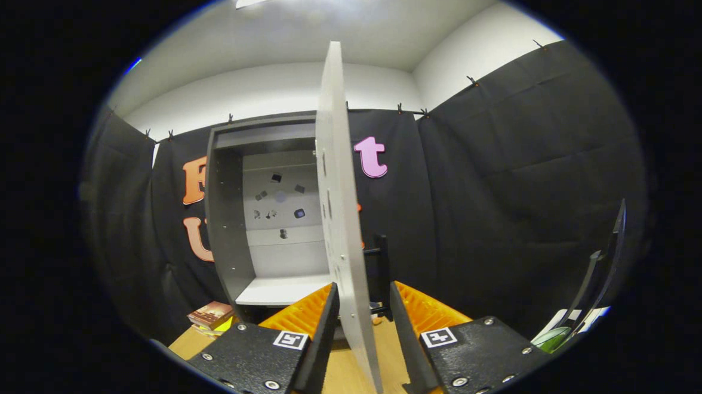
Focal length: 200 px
Tell me the distance from the viewpoint to the surface at (500, 280).
[A] 0.233 m
[B] 0.637 m
[C] 0.386 m
Answer: [B]
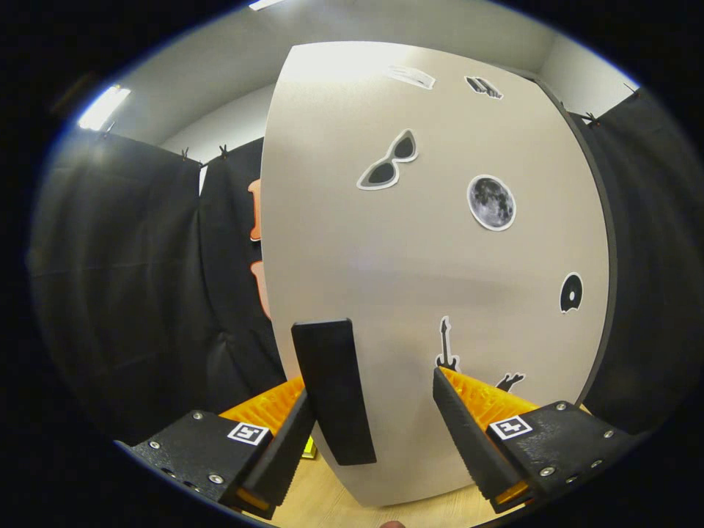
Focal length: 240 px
Tell me the distance from the viewpoint to the surface at (243, 229).
[A] 0.324 m
[B] 0.538 m
[C] 0.894 m
Answer: [C]
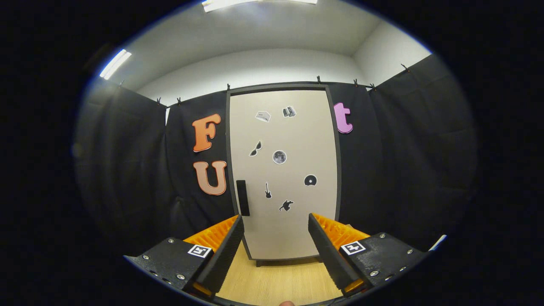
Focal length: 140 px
Tell me the distance from the viewpoint to the surface at (304, 231).
[A] 0.239 m
[B] 0.402 m
[C] 0.142 m
[D] 0.675 m
Answer: [B]
